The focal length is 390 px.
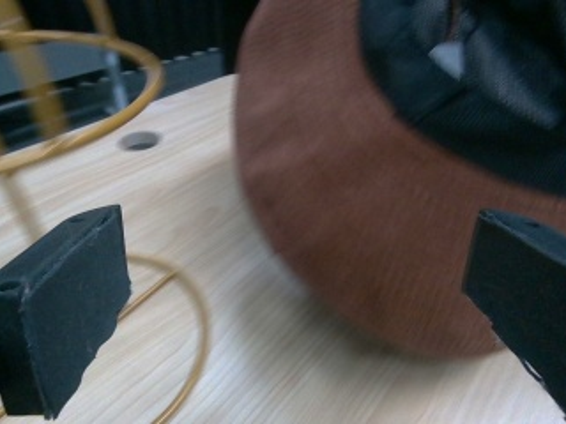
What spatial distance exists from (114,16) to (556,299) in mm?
2414

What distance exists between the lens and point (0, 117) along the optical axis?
68.47 inches

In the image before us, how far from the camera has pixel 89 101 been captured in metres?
1.877

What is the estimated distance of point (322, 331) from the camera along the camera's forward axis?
0.888ft

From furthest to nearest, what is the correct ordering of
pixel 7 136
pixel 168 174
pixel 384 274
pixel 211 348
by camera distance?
pixel 7 136, pixel 168 174, pixel 211 348, pixel 384 274

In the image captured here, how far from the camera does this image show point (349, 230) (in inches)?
8.10

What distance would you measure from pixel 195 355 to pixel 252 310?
5.2 cm

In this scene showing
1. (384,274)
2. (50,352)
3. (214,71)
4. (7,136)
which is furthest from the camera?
(214,71)

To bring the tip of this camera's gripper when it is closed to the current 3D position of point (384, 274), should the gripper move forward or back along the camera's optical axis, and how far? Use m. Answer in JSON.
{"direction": "forward", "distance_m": 0.093}

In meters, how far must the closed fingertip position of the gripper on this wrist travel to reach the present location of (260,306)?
0.183

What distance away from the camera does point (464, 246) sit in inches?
7.55

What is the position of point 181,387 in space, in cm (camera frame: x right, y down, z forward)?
(-6.3, 10.9, 23.3)

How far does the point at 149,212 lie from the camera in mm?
362

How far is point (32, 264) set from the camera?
0.063 m

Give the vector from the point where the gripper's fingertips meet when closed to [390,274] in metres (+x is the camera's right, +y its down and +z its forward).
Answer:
(0.053, 0.026, 0.092)

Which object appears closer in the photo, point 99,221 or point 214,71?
point 99,221

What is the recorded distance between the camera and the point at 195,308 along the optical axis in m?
0.280

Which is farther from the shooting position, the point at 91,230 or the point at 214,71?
the point at 214,71

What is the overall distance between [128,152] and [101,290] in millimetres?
402

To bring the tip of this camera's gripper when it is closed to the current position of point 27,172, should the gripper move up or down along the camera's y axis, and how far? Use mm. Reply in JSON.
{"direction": "up", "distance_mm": 52}

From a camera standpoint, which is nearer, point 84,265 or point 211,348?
point 84,265

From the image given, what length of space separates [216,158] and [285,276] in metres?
0.193

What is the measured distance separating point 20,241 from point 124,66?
2181 millimetres

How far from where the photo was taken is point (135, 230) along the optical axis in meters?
0.342

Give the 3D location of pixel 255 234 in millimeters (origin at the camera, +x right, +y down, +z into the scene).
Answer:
(-25, 20, 346)

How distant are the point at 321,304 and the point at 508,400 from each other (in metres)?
0.127

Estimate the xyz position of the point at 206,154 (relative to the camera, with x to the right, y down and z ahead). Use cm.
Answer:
(-9.2, -6.8, 44.9)
